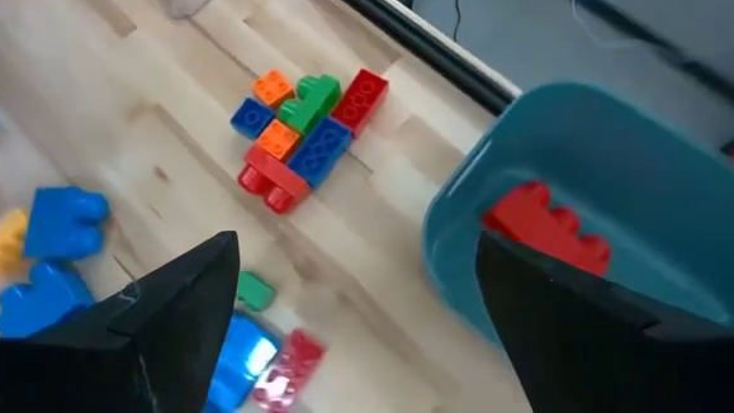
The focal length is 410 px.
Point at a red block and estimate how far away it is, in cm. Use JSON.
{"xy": [547, 231], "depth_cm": 33.7}
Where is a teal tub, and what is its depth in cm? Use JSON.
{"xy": [583, 198], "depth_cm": 36.5}
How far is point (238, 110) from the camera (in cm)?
40.6
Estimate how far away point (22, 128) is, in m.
0.439
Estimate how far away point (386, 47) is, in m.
0.446
